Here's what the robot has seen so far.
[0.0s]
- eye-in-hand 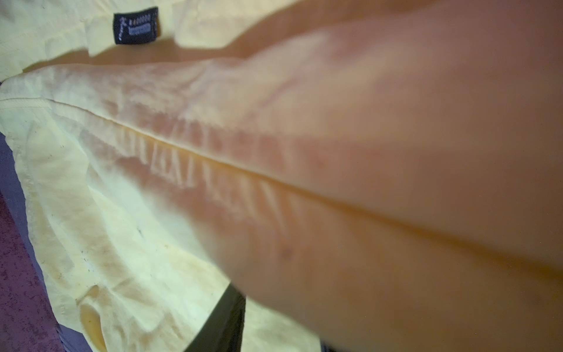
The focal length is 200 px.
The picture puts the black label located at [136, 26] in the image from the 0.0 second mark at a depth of 11.2 centimeters.
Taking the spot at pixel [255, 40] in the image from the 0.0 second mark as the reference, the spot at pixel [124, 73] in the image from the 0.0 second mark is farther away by 3.3 centimeters.
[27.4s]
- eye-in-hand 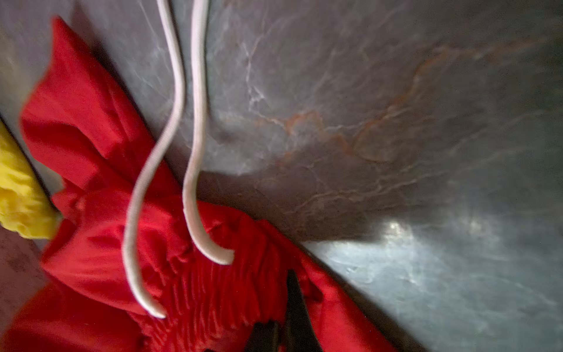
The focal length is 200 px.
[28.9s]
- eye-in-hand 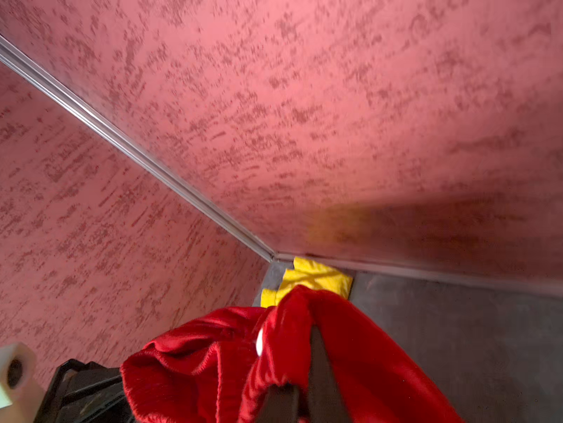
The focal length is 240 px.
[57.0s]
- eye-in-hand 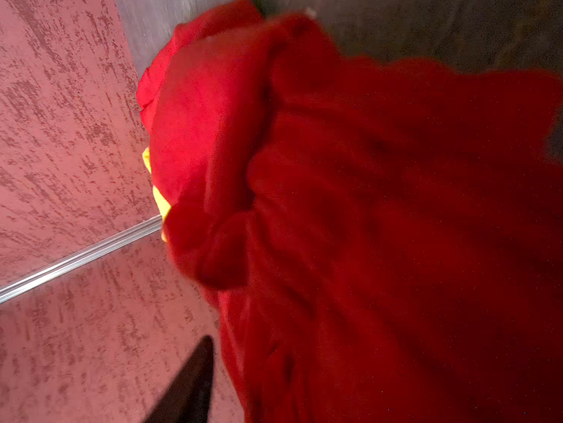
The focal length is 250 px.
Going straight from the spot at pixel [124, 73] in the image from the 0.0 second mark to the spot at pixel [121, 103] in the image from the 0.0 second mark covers 1.7 centimeters.
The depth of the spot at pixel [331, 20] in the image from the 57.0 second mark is 8.5 centimeters.
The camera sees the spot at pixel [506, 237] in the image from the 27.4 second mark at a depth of 6.7 centimeters.
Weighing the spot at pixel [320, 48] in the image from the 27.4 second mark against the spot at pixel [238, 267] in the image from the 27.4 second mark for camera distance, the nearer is the spot at pixel [320, 48] in the image from the 27.4 second mark.
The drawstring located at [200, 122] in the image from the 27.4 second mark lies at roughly 10.1 centimeters from the camera.
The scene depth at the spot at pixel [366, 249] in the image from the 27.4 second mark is 9.1 centimeters.
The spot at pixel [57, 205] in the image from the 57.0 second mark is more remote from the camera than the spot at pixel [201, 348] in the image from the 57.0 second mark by 56.6 centimeters.
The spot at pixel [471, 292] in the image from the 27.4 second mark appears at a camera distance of 7.8 centimeters.
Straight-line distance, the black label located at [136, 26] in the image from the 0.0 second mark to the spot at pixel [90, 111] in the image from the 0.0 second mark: 6.0 centimeters.
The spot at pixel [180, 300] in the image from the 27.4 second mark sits 9.8 centimeters from the camera.
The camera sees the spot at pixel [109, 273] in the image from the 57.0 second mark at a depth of 85.3 centimeters.
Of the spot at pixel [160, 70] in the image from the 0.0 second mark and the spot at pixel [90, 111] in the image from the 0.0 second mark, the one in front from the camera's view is the spot at pixel [160, 70] in the image from the 0.0 second mark.
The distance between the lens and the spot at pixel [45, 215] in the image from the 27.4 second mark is 28.3 centimeters.
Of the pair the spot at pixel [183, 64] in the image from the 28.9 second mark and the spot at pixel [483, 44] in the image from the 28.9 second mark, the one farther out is the spot at pixel [183, 64] in the image from the 28.9 second mark.
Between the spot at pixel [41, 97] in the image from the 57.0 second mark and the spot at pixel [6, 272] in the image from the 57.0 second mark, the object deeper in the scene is the spot at pixel [6, 272] in the image from the 57.0 second mark.
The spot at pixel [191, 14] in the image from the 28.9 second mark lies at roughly 27.5 centimeters from the camera.
